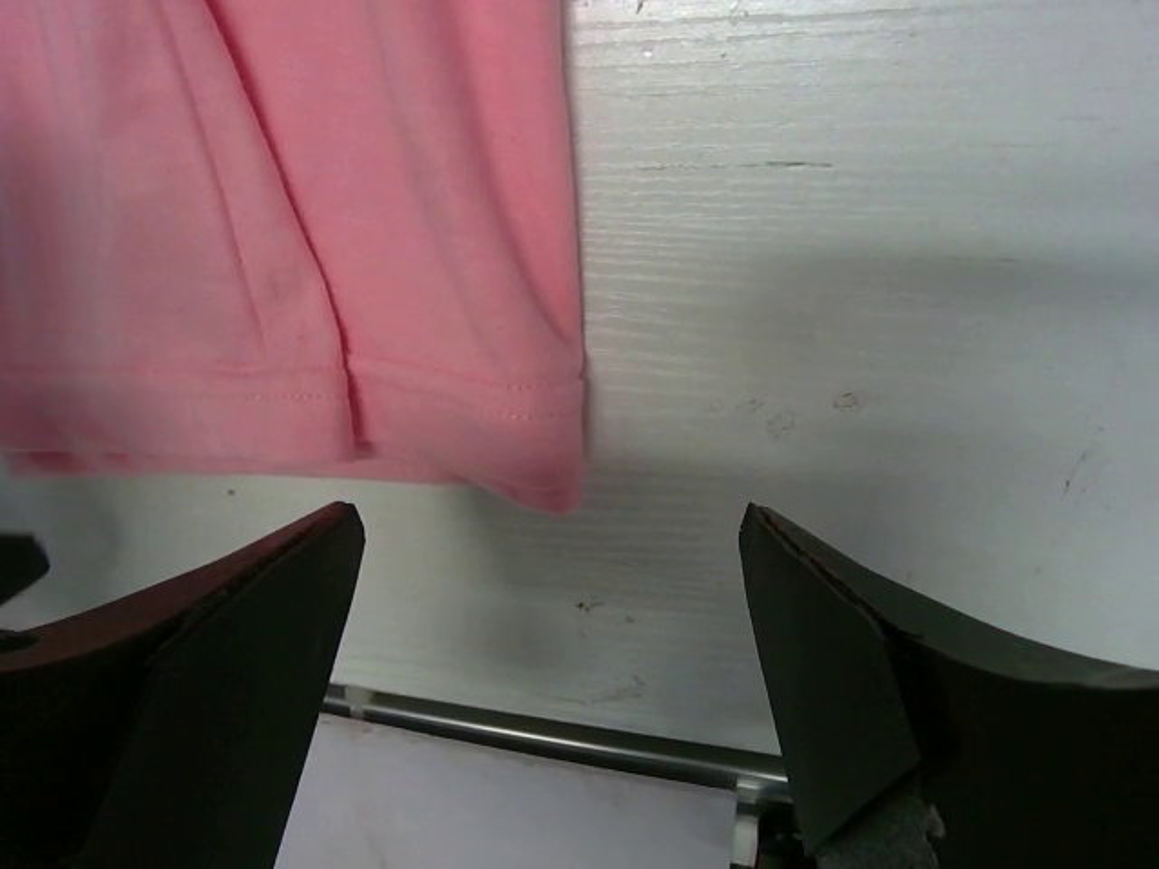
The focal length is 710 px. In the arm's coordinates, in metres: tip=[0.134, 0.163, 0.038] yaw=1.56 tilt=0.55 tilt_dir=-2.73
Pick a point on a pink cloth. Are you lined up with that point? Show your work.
Pink cloth: pixel (287, 216)
Going straight down, the gripper lands at: (577, 479)
Error right in the picture ≈ -0.074 m
Error up in the picture ≈ 0.058 m
Picture right, in the arm's axes = (cos(yaw), sin(yaw)) = (cos(1.56), sin(1.56)) = (0.011, 1.000)
Picture up, in the arm's axes = (-sin(yaw), cos(yaw)) = (-1.000, 0.011)
Move = error right × picture right + error up × picture up = -0.074 × (0.011, 1.000) + 0.058 × (-1.000, 0.011) = (-0.059, -0.073) m
Target = tip + move = (0.134, 0.163) + (-0.059, -0.073) = (0.075, 0.090) m
Distance to move = √((-0.059)² + (-0.073)²) = 0.094 m
Lined up (within 0.02 m)? 0.094 ≥ 0.02, so no
